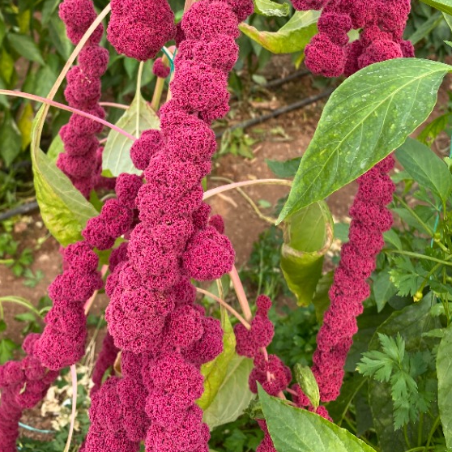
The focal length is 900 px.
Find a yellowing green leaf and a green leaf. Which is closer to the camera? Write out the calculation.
Yellowing green leaf: pixel (57, 194), depth ≈ 81.7 cm
Green leaf: pixel (365, 125), depth ≈ 66.0 cm
Depths: 66.0 < 81.7
Closer to the camera: green leaf
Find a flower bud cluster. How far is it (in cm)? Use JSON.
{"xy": [354, 277], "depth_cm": 76.7}
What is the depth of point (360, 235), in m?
0.762
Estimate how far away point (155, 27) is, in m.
0.684
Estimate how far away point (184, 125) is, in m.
0.640
